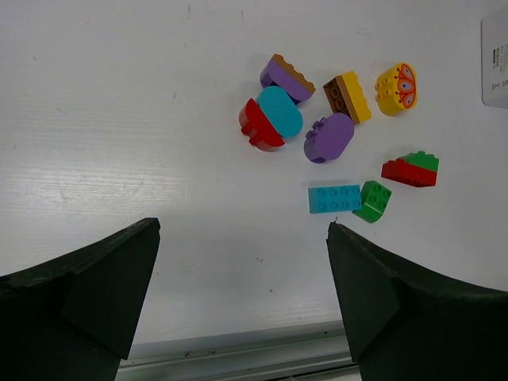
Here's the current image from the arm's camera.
**If arms enter from the left and right edges of the photo and the nearer arm always does the grasp, should the left arm take the green brick at column 376, row 194?**
no

**Compared with the spot now at the image centre, does the red studded plastic brick at column 398, row 171 slip out of the picture earlier or later when the camera turns left?**
earlier

**If the robot turns its camera a little to the right, does the green brick at column 376, row 194 move toward the middle of the view?**
yes

